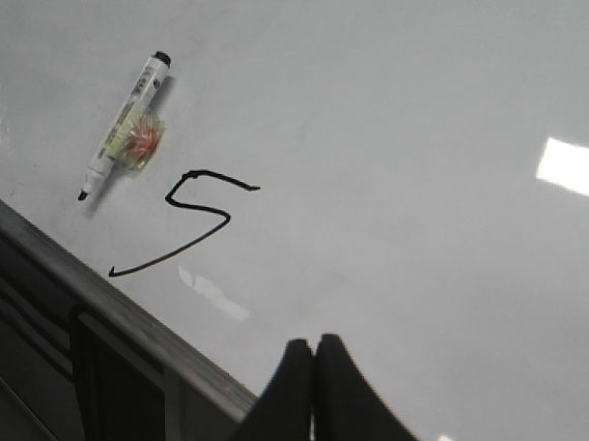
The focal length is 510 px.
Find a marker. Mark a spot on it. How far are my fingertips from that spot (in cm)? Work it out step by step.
Where the fingertips would meet: at (321, 374), depth ≈ 11.7 cm
Marker: at (151, 78), depth ≈ 39.1 cm
Ahead = object depth − fingertip depth = 39.1 − 11.7 = 27.4 cm
Right of the fingertips ≈ -12.8 cm
Down from the fingertips ≈ -15.4 cm
Total distance = √(ahead² + right² + down²) = √(27.4² + (-12.8)² + (-15.4)²) = 33.9 cm
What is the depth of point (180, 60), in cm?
41.2
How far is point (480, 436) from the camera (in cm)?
25.6
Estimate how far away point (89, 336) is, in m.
0.543
